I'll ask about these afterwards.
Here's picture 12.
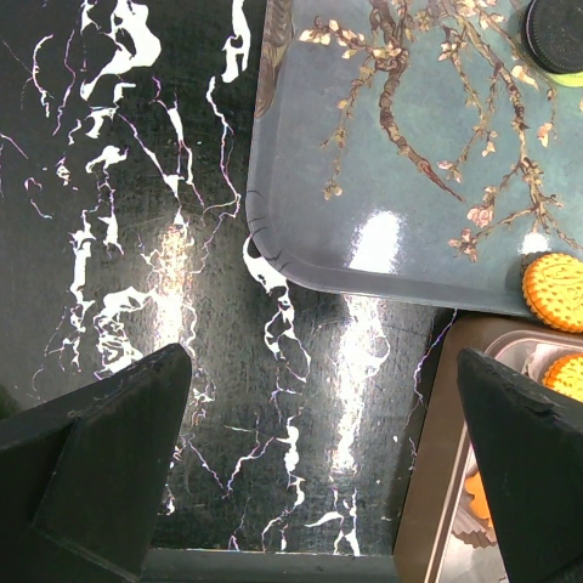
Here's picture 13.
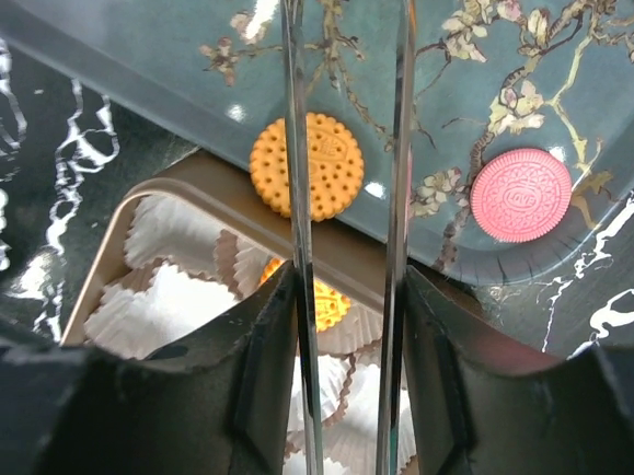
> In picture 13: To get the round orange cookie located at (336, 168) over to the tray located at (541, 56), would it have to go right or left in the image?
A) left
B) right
B
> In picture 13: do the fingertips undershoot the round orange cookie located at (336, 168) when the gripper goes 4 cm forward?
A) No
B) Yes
B
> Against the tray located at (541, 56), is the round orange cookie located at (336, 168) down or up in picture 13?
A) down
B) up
A
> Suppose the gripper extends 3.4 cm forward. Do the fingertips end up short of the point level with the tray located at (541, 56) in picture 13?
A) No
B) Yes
B
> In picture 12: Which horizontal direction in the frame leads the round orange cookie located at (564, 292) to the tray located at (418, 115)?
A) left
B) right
A
